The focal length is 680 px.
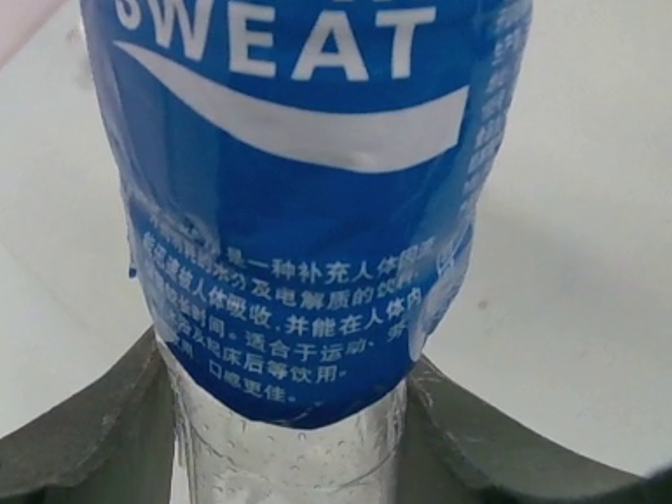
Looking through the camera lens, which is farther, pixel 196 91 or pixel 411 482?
pixel 411 482

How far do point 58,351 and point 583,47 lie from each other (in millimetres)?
333

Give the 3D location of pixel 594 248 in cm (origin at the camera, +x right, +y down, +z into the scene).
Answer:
(11.2, -0.1, 30.6)

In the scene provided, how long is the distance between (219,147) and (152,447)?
0.061 m

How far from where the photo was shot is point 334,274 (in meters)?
0.080

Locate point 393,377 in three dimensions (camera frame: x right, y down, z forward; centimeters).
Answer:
(0.8, 1.9, 10.1)

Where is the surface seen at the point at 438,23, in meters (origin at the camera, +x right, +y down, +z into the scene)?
(0.009, -0.021, 0.064)

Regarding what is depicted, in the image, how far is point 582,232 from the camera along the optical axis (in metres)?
0.312

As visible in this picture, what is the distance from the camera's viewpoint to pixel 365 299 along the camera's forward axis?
8.4 cm

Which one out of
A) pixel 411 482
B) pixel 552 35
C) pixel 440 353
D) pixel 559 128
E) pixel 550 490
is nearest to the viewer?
pixel 550 490

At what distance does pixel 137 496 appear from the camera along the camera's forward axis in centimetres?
9.8

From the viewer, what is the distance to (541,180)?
1.084 ft

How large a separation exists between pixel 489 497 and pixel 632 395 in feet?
0.762

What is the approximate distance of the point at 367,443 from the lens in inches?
4.39

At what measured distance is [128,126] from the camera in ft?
0.250

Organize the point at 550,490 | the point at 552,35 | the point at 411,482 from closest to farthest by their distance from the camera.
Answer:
1. the point at 550,490
2. the point at 411,482
3. the point at 552,35

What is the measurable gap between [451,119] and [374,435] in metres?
0.059

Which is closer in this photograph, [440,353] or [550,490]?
[550,490]

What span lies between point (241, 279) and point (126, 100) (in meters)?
0.024

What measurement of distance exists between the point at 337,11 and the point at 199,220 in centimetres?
2.9

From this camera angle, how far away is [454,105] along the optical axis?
0.235ft

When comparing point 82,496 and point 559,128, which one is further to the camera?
point 559,128

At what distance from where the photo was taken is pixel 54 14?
0.562 metres
